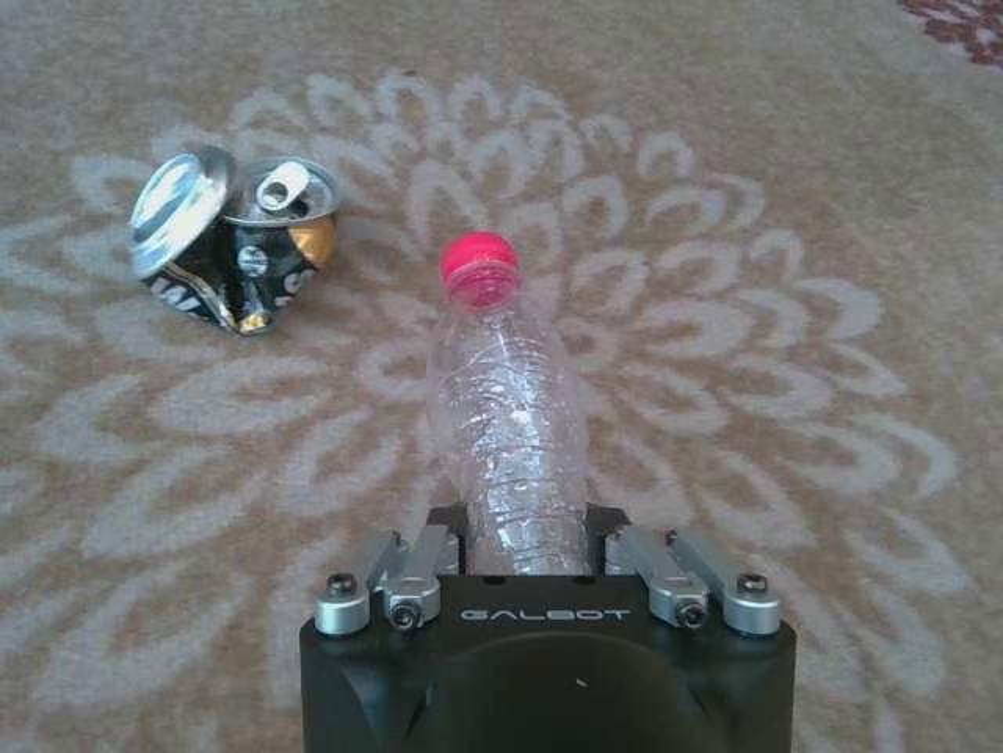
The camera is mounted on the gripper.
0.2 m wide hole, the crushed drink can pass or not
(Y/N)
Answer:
Y
